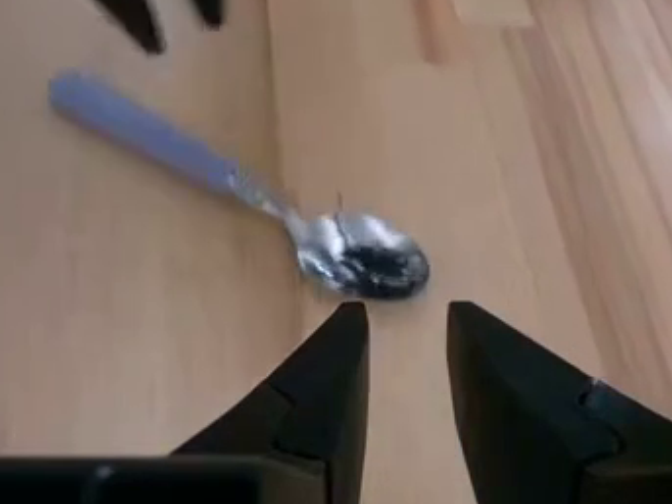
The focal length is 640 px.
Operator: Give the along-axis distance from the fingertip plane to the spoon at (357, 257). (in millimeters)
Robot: Roughly 122 mm ahead of the tips.
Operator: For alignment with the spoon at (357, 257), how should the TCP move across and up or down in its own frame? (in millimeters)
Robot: Shift 10 mm left and 43 mm down.
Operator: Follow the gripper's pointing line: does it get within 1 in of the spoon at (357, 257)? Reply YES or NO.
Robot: NO
